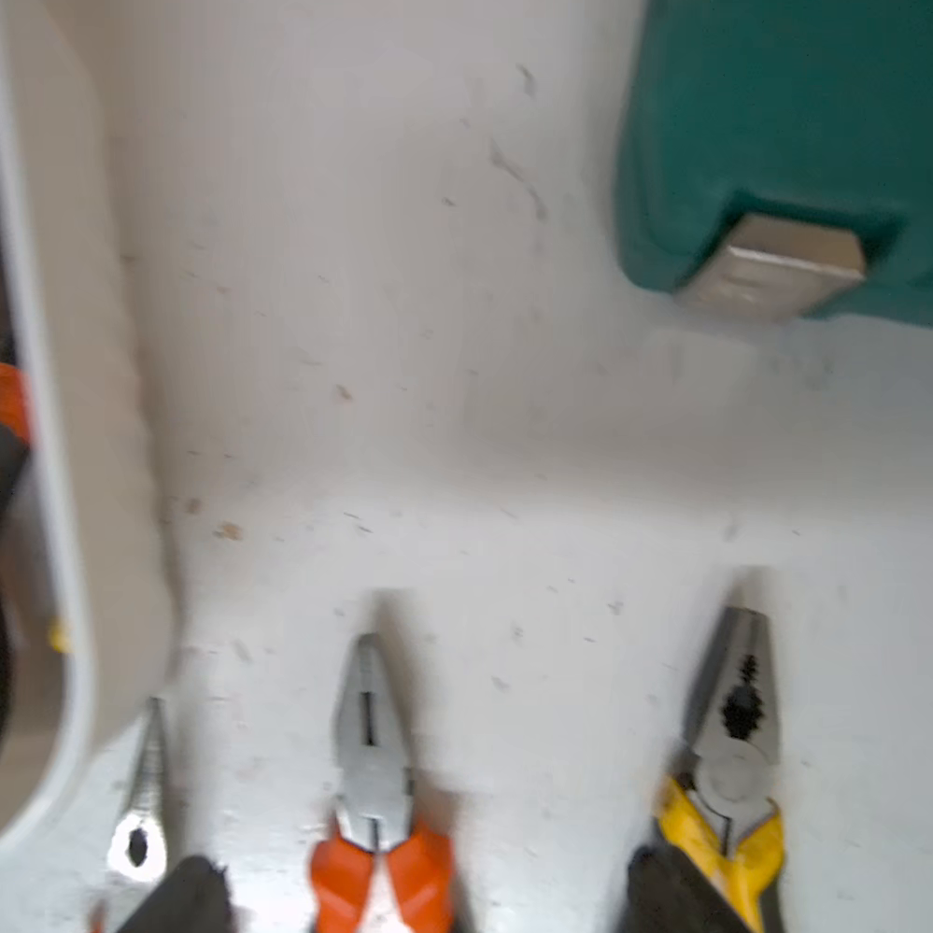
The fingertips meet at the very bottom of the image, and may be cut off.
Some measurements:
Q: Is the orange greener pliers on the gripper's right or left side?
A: Left
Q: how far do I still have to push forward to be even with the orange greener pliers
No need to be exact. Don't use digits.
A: Three inches
